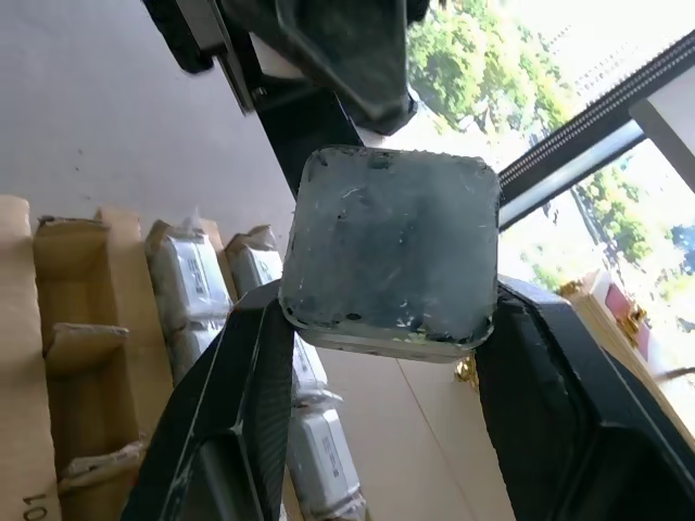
Which is the far one, the surface at 112,261 or the surface at 469,346?
surface at 112,261

Need the closer of the surface at 474,165 and the surface at 278,86 to the camera.
surface at 474,165

Could you work out the distance between the surface at 112,261 and the surface at 443,238 in mm?
159

how far away is the surface at 278,86 from the surface at 308,304
I need it in mm.
78

What distance is the surface at 308,304 from the camera at in mm?
82

